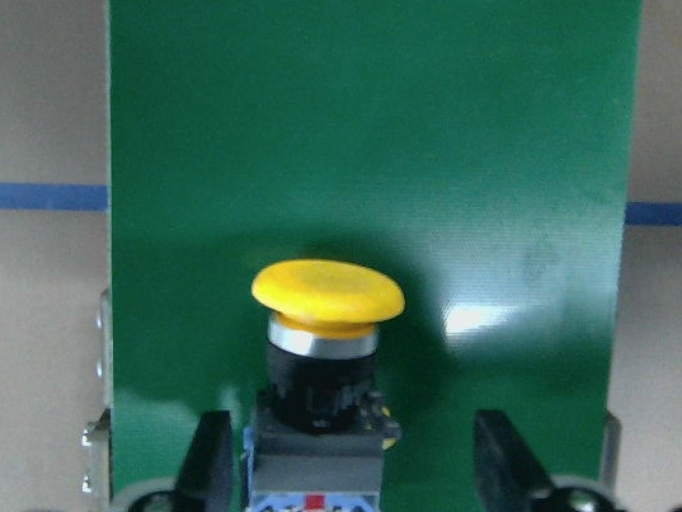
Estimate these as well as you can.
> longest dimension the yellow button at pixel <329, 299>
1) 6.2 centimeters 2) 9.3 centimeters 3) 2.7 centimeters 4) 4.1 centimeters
4
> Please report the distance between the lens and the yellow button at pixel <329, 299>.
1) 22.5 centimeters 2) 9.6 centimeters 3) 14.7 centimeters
3
